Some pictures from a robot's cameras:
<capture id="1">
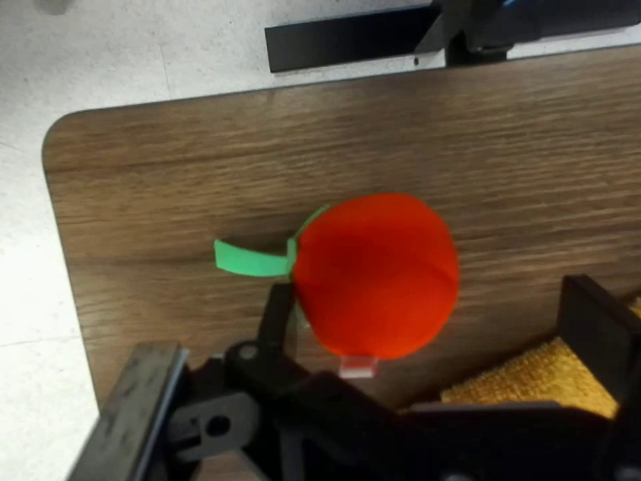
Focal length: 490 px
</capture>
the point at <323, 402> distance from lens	0.09 m
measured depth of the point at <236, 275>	0.19 m
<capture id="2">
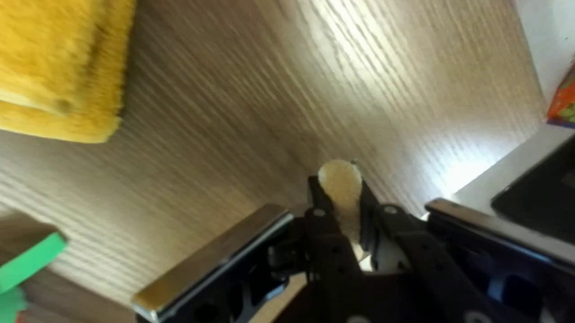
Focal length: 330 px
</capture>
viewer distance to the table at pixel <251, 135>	0.17 m
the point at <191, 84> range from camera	0.15 m
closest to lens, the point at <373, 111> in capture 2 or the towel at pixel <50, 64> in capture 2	The towel at pixel <50, 64> in capture 2
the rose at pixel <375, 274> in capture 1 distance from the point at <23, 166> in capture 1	0.92 m
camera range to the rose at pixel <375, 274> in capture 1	0.16 m
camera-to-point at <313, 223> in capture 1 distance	0.17 m
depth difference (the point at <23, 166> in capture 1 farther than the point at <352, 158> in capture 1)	0.71 m
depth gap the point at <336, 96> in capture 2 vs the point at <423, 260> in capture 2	0.08 m
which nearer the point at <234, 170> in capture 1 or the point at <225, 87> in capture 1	The point at <234, 170> in capture 1
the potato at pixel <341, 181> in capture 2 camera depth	0.15 m
